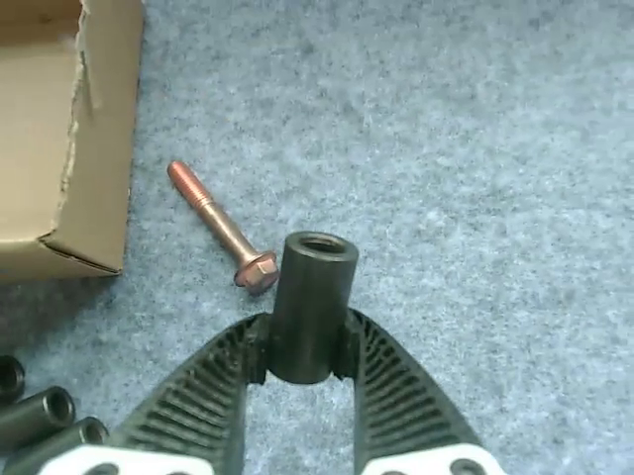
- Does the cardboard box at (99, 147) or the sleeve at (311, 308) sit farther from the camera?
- That's the cardboard box.
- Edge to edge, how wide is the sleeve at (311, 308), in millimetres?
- Maybe 19 mm.
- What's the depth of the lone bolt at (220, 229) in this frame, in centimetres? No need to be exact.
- Roughly 20 cm.
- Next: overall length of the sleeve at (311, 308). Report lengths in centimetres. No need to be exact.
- About 4 cm, I think.
